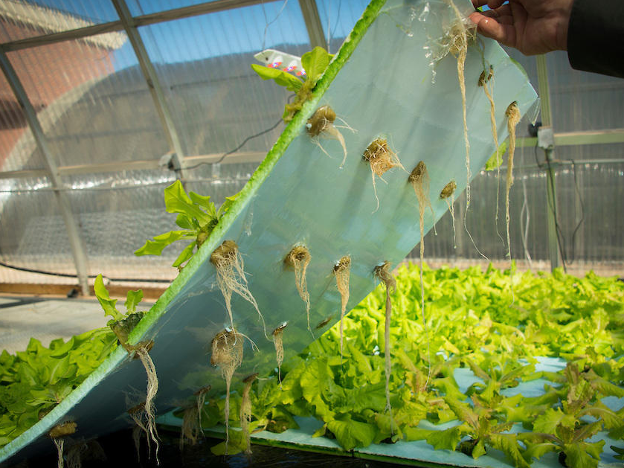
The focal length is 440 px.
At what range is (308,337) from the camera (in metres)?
1.32

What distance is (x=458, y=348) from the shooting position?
1.76 metres

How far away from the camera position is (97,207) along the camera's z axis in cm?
411

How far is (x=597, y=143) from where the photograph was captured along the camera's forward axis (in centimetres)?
295

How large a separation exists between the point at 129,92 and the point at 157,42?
0.48 metres

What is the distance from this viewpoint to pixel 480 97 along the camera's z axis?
0.92 meters

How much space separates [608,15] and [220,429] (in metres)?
1.33

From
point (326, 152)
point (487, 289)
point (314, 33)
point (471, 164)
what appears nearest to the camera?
point (326, 152)

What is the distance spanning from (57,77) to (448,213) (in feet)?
10.7

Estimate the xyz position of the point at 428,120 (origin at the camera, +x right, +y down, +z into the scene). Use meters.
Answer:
(0.24, -0.23, 0.89)

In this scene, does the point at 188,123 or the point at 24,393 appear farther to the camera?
the point at 188,123

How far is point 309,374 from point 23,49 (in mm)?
3590

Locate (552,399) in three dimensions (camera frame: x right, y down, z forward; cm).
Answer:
(69, 48, 124)

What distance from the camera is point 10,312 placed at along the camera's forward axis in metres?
3.22

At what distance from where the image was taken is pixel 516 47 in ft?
2.89

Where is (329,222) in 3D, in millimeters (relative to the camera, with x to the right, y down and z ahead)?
(38, -24, 913)

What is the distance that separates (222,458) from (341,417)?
1.08 feet

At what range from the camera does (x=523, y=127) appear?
10.2ft

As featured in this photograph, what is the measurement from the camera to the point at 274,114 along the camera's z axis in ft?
11.4

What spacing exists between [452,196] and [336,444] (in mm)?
724

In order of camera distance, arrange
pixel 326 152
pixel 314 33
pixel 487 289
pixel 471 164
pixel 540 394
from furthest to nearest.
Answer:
pixel 314 33 > pixel 487 289 > pixel 540 394 > pixel 471 164 > pixel 326 152

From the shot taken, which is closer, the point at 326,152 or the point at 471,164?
the point at 326,152
